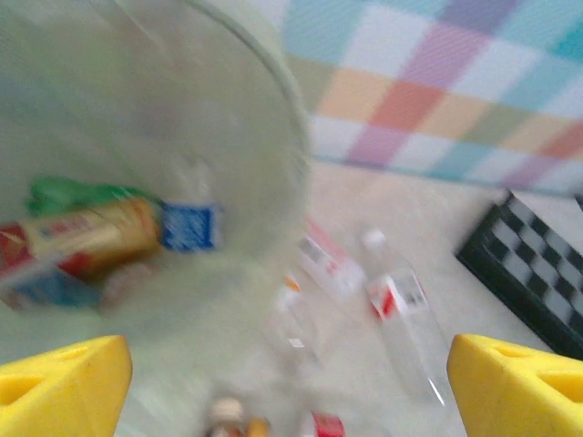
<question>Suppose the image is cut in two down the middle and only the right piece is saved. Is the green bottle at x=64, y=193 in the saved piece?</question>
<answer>No.</answer>
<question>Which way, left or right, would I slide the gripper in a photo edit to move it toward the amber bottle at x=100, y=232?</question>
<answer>Left.</answer>
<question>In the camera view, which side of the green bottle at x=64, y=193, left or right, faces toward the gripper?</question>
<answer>Right.</answer>
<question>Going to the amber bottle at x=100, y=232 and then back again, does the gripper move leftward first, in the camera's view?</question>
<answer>Yes.</answer>
